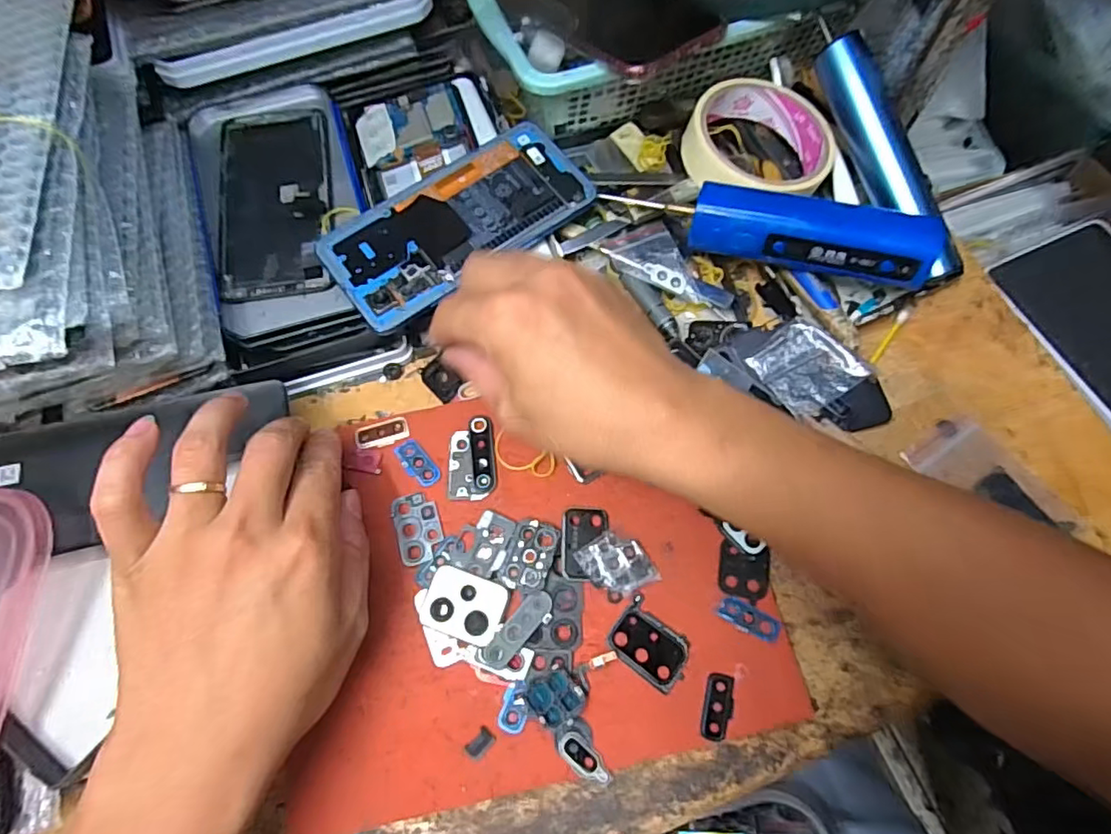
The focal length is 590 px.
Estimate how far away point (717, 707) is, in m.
0.28
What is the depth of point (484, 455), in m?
0.33
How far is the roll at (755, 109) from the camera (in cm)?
37.1
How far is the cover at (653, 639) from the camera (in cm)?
29.3
